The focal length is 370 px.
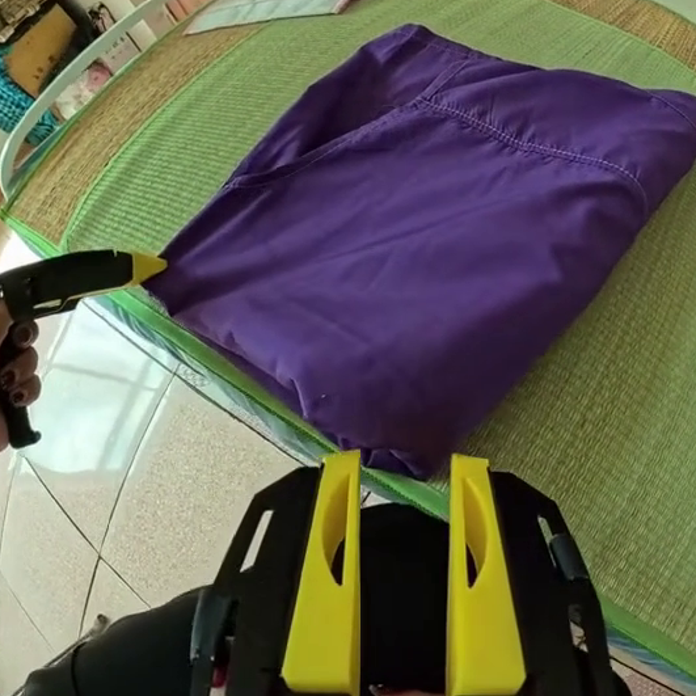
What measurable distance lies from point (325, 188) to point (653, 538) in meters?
0.366

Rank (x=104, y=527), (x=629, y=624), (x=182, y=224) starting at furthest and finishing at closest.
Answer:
(x=104, y=527) → (x=182, y=224) → (x=629, y=624)

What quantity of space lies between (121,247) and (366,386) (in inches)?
13.11

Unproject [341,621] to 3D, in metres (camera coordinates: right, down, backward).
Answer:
(-0.003, 0.052, -0.057)

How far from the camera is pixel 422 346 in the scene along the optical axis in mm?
209

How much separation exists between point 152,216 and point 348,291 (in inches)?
10.63

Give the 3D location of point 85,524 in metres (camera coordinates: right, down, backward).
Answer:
(-0.839, 0.461, -0.901)

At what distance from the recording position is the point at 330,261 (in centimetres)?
26.1

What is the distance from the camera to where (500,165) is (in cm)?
26.6

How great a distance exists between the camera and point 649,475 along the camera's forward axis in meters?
0.194

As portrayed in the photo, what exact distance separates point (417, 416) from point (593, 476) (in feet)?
0.437

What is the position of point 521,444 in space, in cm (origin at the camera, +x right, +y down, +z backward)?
(11.2, 5.9, -21.5)

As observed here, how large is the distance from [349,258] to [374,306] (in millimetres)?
46

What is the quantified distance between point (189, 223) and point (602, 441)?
1.213 feet

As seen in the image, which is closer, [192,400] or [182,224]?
[182,224]

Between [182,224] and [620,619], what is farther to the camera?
[182,224]

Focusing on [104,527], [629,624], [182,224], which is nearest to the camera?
[629,624]

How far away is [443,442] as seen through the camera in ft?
0.672

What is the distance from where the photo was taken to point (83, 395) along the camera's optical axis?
105.0 centimetres

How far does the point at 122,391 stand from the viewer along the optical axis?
1004mm

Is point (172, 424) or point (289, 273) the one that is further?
point (172, 424)

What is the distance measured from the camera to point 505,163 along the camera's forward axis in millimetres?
266

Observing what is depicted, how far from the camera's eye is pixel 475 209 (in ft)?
0.810
